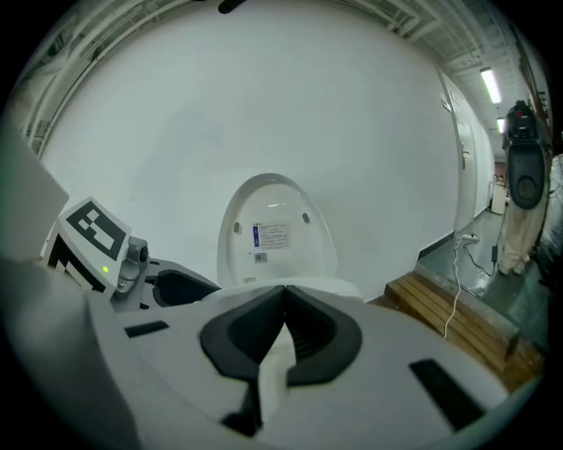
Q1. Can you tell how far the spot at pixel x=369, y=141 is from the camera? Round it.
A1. 55 cm

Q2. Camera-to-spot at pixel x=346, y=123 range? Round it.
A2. 51 cm

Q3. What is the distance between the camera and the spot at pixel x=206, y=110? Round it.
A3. 42 cm

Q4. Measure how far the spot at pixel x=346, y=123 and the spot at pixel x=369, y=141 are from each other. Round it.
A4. 15 cm

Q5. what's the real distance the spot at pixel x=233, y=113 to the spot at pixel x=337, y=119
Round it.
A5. 46 cm

